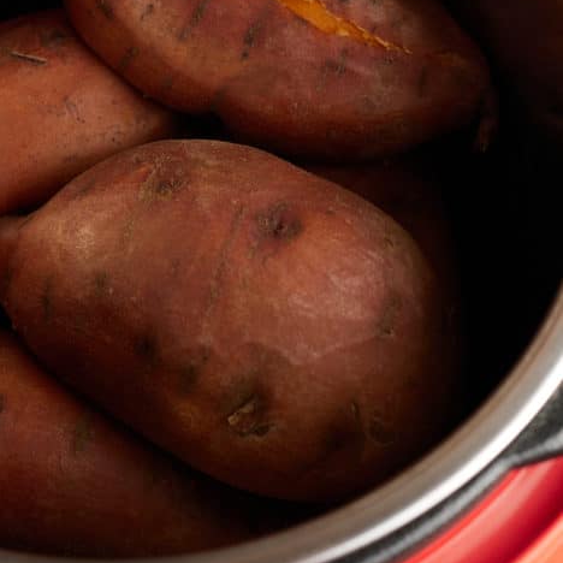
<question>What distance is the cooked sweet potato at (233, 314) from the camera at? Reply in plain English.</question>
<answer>Looks like 0.494 m.</answer>
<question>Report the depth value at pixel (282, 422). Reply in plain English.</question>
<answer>0.490 m or so.</answer>
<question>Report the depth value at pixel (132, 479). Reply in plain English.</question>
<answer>It's 0.504 m away.</answer>
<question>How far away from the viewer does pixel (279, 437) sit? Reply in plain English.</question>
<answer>I'd estimate 0.491 m.</answer>
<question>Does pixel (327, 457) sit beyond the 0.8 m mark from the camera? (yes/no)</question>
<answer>no</answer>
